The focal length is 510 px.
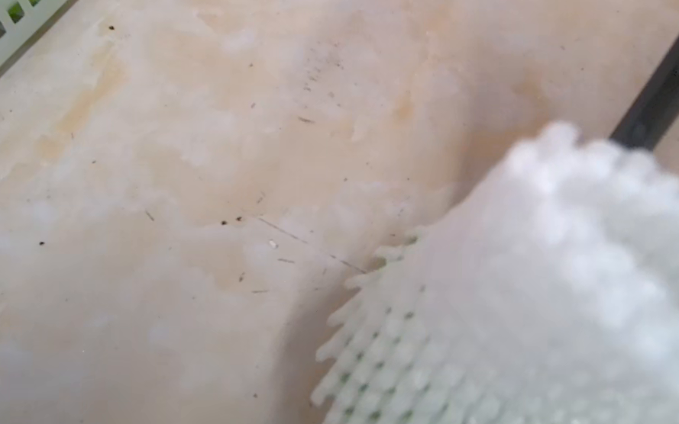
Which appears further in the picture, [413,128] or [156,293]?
[413,128]

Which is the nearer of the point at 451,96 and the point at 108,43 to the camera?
the point at 451,96

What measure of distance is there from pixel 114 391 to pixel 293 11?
0.17m

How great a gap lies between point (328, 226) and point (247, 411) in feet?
0.21

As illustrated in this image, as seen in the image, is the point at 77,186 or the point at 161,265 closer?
the point at 161,265

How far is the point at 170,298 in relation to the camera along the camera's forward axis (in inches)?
7.56

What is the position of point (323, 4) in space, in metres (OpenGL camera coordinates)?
(-0.005, 0.096, -0.259)

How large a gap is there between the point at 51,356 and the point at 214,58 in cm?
12.7

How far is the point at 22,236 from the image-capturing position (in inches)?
8.38

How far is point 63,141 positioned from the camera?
233 mm

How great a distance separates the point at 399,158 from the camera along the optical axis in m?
0.21

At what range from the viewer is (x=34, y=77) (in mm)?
253

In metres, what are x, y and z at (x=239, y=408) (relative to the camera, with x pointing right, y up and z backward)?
(-0.028, -0.056, -0.170)

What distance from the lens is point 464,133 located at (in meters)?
0.21

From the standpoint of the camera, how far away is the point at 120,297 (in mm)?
195

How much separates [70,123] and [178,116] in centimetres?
4.2

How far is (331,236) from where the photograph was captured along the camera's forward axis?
7.67 inches

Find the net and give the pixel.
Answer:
(590, 311)
